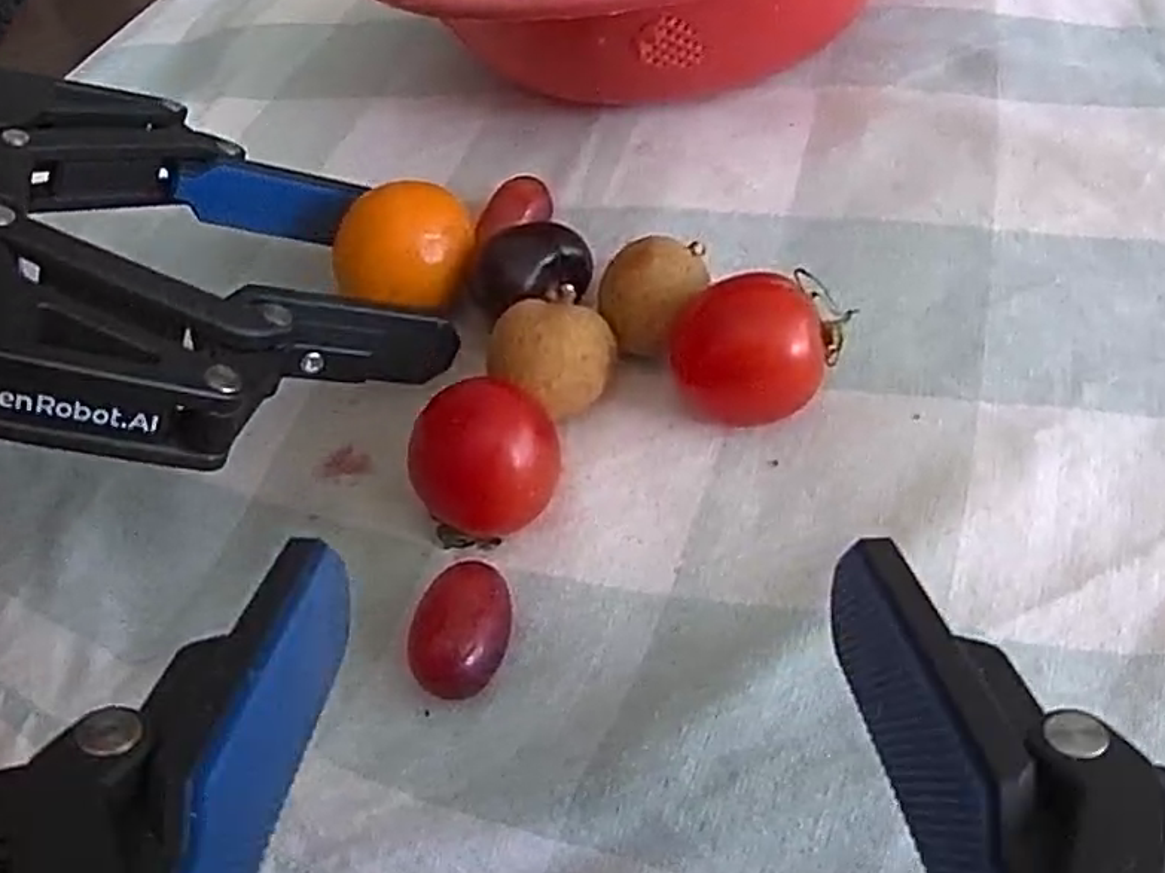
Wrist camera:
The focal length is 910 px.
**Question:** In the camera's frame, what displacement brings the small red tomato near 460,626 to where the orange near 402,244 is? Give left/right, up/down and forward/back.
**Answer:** Left 21 millimeters, then up 75 millimeters, then forward 59 millimeters

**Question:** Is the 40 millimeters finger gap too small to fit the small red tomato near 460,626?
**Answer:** No

